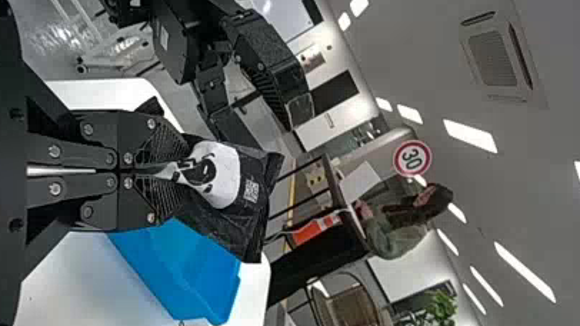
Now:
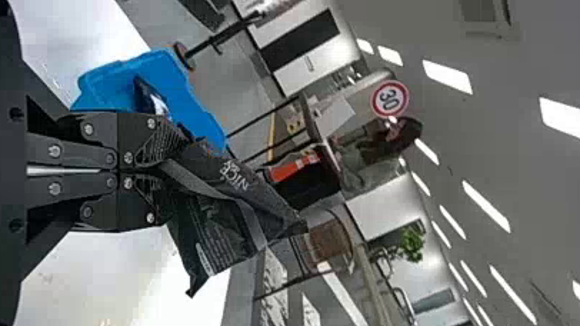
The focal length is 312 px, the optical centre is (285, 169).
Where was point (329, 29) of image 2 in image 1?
[348, 89]
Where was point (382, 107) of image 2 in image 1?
[404, 167]
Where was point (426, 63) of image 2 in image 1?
[447, 122]
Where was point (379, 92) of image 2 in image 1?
[401, 151]
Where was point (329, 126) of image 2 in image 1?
[352, 189]
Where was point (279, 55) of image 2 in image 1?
[301, 111]
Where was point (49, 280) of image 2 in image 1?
out of view
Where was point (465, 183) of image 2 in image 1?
[497, 244]
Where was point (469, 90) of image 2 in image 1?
[493, 150]
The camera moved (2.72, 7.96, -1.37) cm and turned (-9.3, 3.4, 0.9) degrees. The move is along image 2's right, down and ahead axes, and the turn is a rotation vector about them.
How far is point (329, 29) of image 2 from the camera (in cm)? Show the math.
Same point in image 1: (348, 89)
Lens distortion: small
With the camera's turn undone = (348, 89) rotated by (9.3, -3.4, -0.9) degrees = (330, 32)
Shift in y = 32 − 29 = 3 px, too small to triangulate
Depth by eye ≈ 619.4 cm
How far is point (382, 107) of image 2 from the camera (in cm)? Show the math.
Same point in image 1: (404, 167)
Lens distortion: small
With the camera's turn undone = (404, 167) rotated by (9.3, -3.4, -0.9) degrees = (384, 115)
Shift in y = 115 − 107 = 8 px, too small to triangulate
Depth by eye ≈ 373.4 cm
